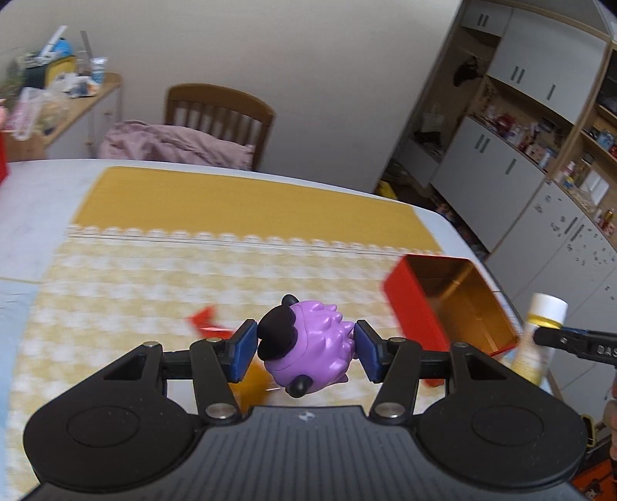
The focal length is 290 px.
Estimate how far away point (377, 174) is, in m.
1.457
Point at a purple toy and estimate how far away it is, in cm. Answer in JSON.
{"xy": [305, 348], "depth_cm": 13.0}
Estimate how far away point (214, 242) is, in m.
0.392
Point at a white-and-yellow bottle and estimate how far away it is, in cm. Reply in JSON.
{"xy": [547, 310], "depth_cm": 20.8}
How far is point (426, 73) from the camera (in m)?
1.073
